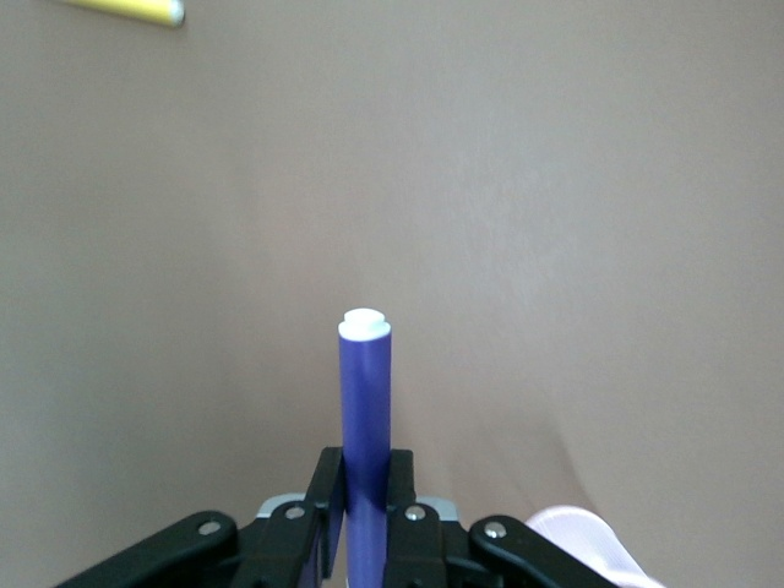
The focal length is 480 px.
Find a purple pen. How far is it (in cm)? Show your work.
Position in the image: (365, 333)
Opposite edges: (343, 448), (390, 448)
Size in pixels = 390 - 343 = 47 px
Actual size ~ 1.4 cm
Distance = focal length * actual size / size in pixels = 480 * 1.4 / 47 = 14.3 cm
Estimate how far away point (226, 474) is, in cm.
37.6
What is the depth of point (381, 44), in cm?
36.5
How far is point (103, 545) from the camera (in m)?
0.384
